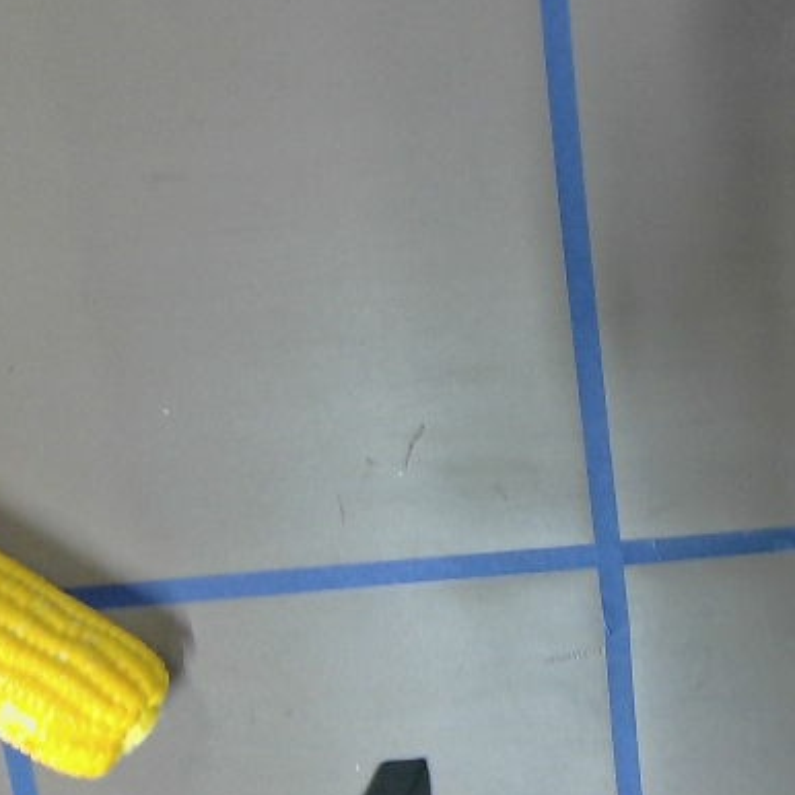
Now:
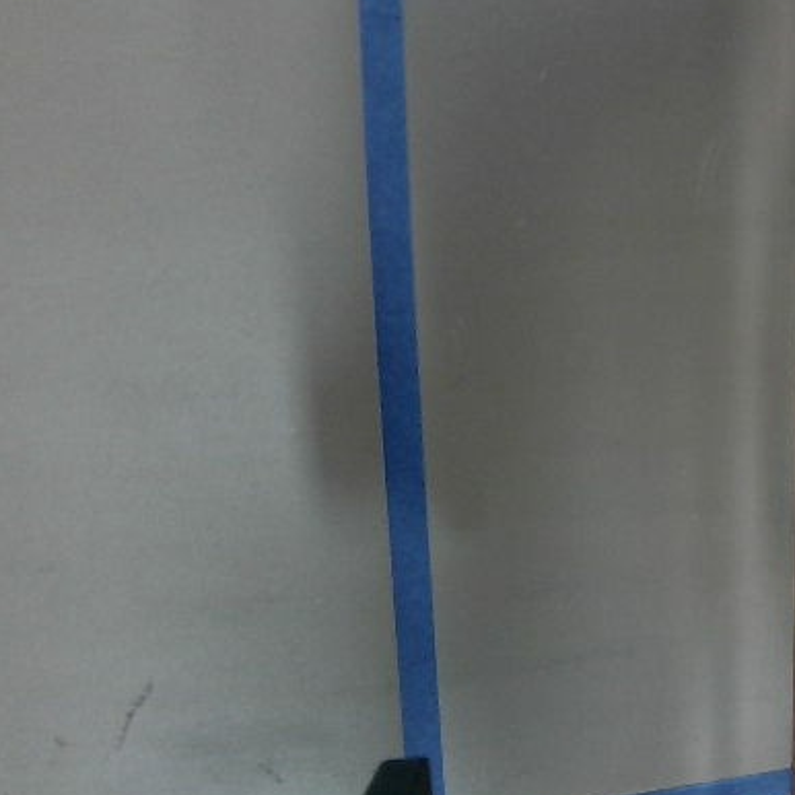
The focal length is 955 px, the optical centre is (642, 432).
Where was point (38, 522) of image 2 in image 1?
[354, 313]
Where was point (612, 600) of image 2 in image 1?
[735, 376]
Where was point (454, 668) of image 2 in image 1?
[621, 423]
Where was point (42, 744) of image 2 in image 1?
[359, 463]
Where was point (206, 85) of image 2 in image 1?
[446, 16]
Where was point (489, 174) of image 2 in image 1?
[632, 59]
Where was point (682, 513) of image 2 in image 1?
[786, 309]
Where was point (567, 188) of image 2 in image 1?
[688, 65]
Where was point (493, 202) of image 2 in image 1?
[635, 80]
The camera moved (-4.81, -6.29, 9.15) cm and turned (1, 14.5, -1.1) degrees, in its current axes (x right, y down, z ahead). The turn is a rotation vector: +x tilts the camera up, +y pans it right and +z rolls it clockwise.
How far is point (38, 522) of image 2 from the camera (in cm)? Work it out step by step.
In image 1: (354, 313)
Lens distortion: small
Without the rotation = (354, 313) rotated by (-1, -14.5, 1.1) degrees = (65, 308)
Parallax in y = 308 - 522 = -214 px
Pixels from centre = 308 - 432 = -124 px
Depth = (focal length * move down - pixels from centre * move ahead) / parallax = (955 * (-6.29) - (-124) * 9.15) / (-214) = (-6006.95 - (-1134.6)) / (-214) = -4872.35 / (-214) = 22.8 cm
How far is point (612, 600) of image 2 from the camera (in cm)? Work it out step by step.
In image 1: (735, 376)
Lens distortion: small
Without the rotation = (735, 376) rotated by (-1, -14.5, 1.1) degrees = (493, 392)
Parallax in y = 392 - 600 = -208 px
Pixels from centre = 392 - 432 = -40 px
Depth = (focal length * move down - pixels from centre * move ahead) / parallax = (955 * (-6.29) - (-40) * 9.15) / (-208) = (-6006.95 - (-366)) / (-208) = -5640.95 / (-208) = 27.1 cm
